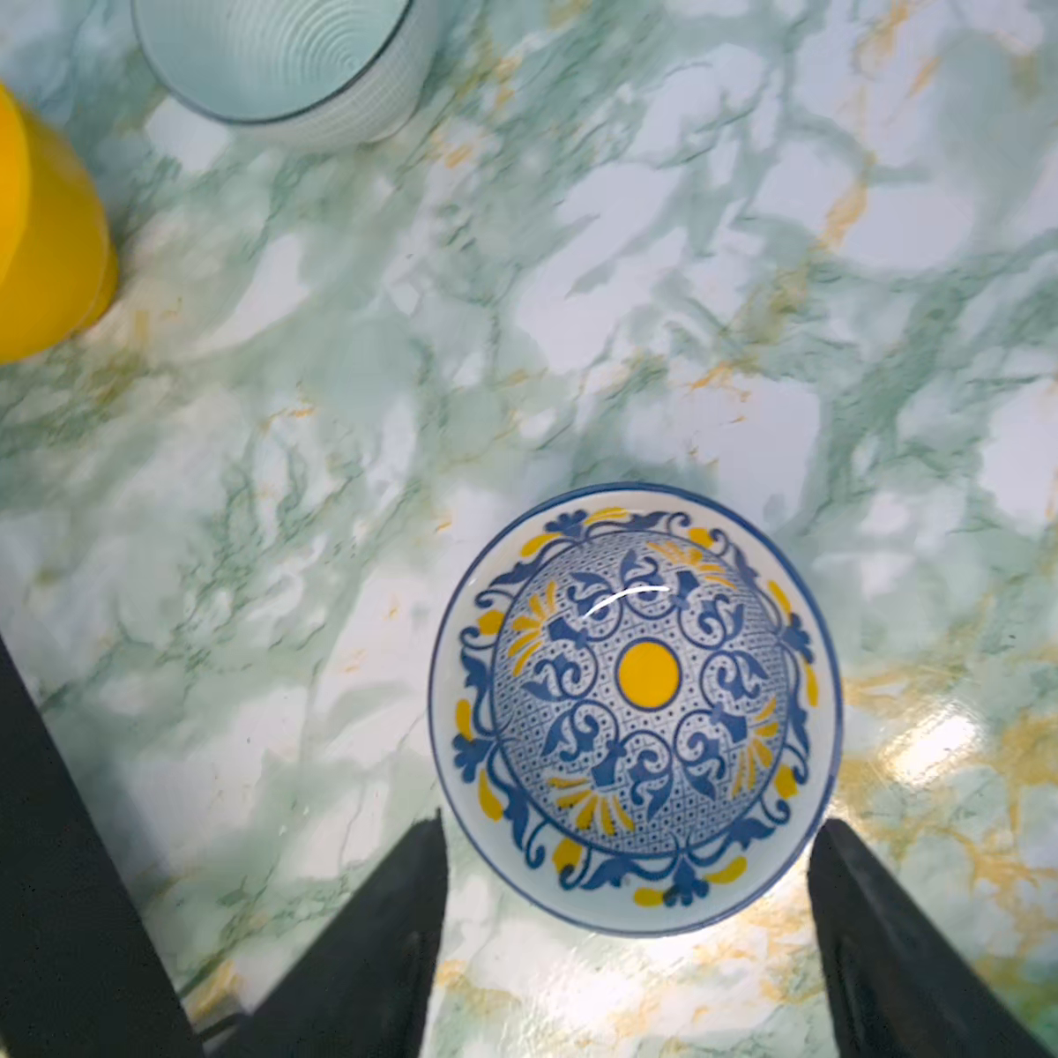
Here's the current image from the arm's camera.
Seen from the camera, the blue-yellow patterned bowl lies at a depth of 215 millimeters.
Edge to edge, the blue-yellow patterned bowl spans 121 millimeters.
